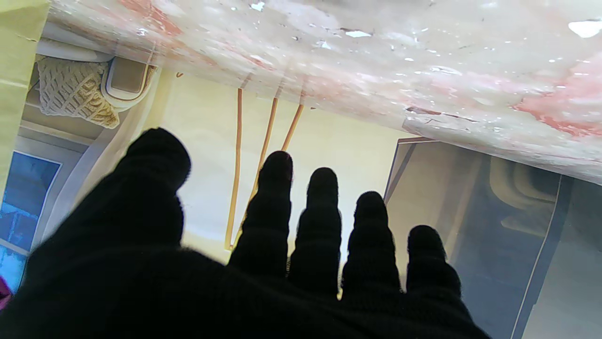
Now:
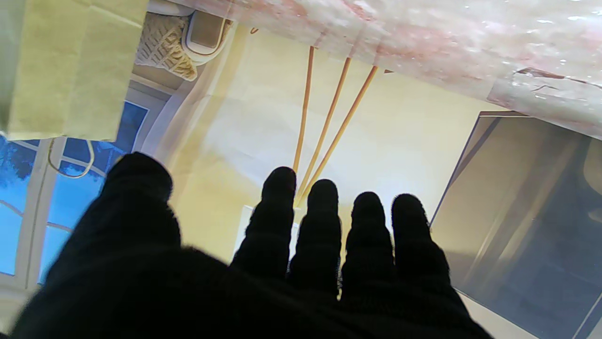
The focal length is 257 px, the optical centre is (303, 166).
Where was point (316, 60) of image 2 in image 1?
[245, 101]
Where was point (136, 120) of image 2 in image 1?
[46, 176]
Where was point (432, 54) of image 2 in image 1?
[337, 95]
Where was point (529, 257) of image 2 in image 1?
[460, 270]
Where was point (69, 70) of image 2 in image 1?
out of view
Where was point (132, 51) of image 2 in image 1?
[14, 114]
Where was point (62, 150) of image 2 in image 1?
out of view
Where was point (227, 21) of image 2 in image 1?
[151, 67]
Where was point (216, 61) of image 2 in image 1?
[140, 106]
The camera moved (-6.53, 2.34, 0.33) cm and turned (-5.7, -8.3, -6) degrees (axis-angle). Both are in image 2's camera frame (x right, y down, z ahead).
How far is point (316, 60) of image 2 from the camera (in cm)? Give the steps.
Match in image 1: (245, 101)
Lens distortion: small
With the camera's turn undone = (245, 101) rotated by (5.7, 8.3, 6) degrees = (290, 71)
Disparity in x = 290 - 316 = -26 px
Pixels from centre = 290 - 303 = -13 px
Depth = (focal length * move right - pixels from centre * move ahead) / disparity = (257 * (-6.53) - (-13) * 0.33) / (-26) = (-1678.21 - (-4.29)) / (-26) = -1673.92 / (-26) = 64.4 cm
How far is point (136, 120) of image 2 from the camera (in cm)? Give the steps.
Match in image 1: (46, 176)
Lens distortion: small
With the camera's turn undone = (46, 176) rotated by (5.7, 8.3, 6) degrees = (112, 129)
Disparity in x = 112 - 136 = -24 px
Pixels from centre = 112 - 303 = -191 px
Depth = (focal length * move right - pixels from centre * move ahead) / disparity = (257 * (-6.53) - (-191) * 0.33) / (-24) = (-1678.21 - (-63.03)) / (-24) = -1615.18 / (-24) = 67.3 cm
